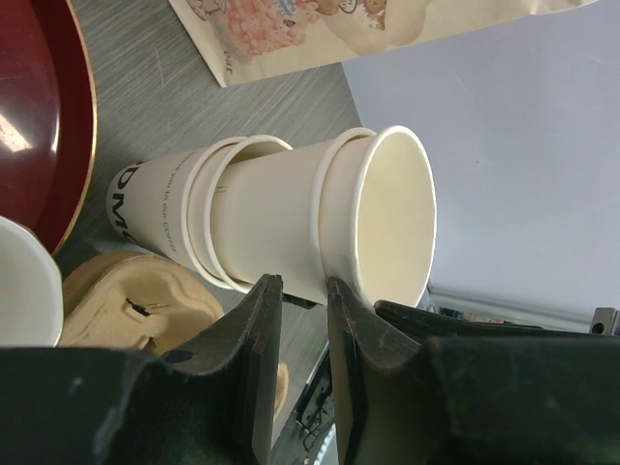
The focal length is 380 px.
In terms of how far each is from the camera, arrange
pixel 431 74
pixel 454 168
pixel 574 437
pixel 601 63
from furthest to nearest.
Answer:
1. pixel 454 168
2. pixel 431 74
3. pixel 601 63
4. pixel 574 437

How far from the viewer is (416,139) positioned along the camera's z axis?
0.559 feet

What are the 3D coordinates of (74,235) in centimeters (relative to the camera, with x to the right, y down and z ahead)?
(-15.7, 0.1, 25.0)

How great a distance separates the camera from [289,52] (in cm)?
27.4

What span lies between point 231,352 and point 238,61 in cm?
28.3

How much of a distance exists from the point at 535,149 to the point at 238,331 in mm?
542

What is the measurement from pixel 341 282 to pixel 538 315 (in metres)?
0.762

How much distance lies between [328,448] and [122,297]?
1.412 feet

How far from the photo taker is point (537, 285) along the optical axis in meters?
0.695

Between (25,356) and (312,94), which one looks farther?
(312,94)

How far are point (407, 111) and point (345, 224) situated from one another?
18.21 inches

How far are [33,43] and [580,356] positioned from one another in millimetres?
288

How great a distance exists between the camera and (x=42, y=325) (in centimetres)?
13.9

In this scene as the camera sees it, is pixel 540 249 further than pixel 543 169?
Yes

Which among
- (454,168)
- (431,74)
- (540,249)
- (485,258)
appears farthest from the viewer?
(485,258)

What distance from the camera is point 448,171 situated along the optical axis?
0.598m

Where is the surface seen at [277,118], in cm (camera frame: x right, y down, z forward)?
(-3.5, -12.1, 39.7)

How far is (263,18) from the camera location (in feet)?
0.860

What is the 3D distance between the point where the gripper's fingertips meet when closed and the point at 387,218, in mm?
79

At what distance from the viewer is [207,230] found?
0.178 metres

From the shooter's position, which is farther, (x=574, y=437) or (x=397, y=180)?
(x=397, y=180)

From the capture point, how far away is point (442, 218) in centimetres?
67.8

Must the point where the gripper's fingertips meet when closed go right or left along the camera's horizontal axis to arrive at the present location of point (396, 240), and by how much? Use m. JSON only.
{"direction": "right", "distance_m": 0.050}

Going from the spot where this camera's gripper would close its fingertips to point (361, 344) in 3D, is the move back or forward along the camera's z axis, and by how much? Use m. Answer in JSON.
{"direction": "back", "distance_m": 0.071}

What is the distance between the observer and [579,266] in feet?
2.027

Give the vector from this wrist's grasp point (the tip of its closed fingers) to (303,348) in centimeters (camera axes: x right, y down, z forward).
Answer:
(-0.6, 12.5, 33.1)

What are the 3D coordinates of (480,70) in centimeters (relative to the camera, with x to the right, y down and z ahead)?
(20.6, -20.0, 45.9)
